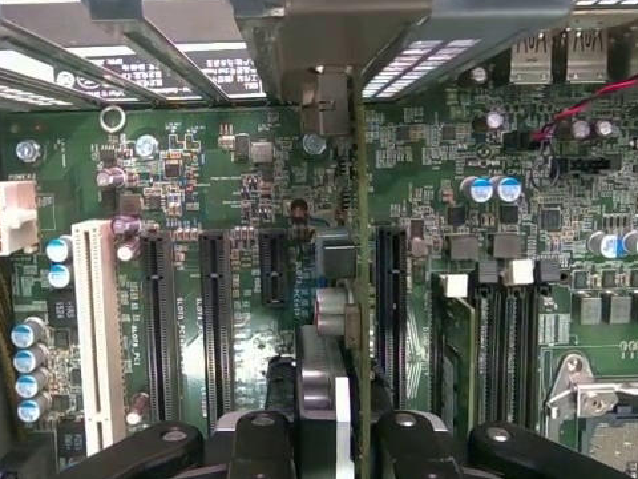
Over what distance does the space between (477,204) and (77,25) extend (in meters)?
0.144

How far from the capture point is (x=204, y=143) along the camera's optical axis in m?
0.178

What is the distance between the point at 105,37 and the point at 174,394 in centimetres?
13.7

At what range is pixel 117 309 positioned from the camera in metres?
0.183

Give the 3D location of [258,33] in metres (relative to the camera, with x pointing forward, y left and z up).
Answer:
(0.083, 0.010, 0.033)

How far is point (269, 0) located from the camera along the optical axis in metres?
0.072

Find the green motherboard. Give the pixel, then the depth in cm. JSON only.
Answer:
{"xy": [255, 168], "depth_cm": 18.1}

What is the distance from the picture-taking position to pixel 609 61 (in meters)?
0.169

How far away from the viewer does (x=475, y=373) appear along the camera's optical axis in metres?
0.194

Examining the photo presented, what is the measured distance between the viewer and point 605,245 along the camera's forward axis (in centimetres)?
18.3

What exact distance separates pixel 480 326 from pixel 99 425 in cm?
13.8

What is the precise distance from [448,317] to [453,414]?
0.032 meters

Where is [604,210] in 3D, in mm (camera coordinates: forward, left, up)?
(189, -101, 10)

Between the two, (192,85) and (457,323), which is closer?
(192,85)

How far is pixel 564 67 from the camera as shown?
6.60 inches

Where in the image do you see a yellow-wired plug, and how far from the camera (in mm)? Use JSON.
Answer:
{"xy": [3, 216], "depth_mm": 156}

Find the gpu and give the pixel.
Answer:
(356, 286)

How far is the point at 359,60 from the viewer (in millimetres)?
102

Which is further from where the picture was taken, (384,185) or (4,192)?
(384,185)
